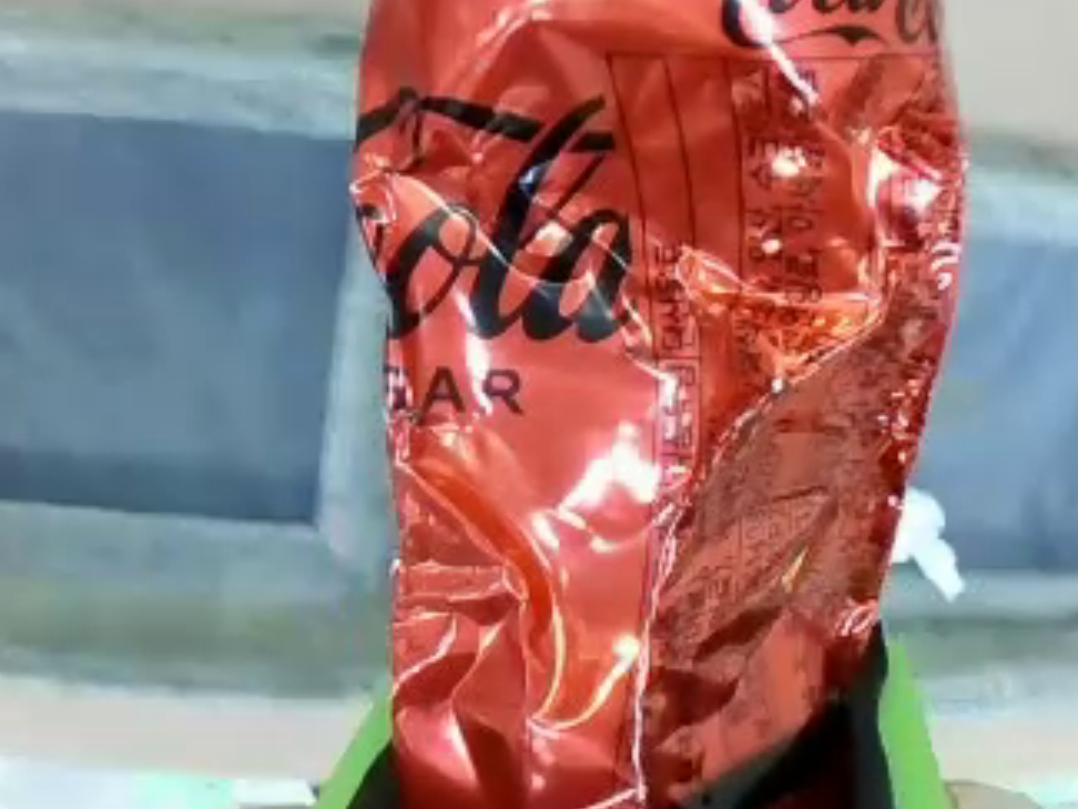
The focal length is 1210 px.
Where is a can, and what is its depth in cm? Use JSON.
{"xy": [660, 414], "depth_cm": 10.1}
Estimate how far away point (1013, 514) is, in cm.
50.7
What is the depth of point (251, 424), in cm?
44.4
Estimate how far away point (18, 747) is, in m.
0.49
